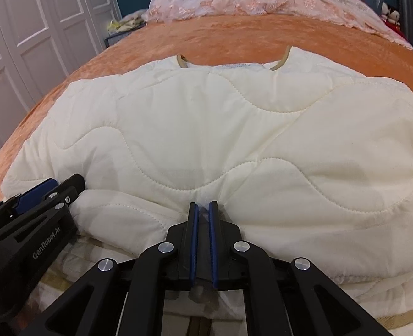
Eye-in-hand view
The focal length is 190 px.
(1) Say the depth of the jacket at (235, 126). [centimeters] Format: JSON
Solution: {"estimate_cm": 12.3}
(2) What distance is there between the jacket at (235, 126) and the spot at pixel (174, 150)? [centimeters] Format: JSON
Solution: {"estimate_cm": 4.2}
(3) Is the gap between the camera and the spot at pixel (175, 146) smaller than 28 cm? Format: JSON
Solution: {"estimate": true}
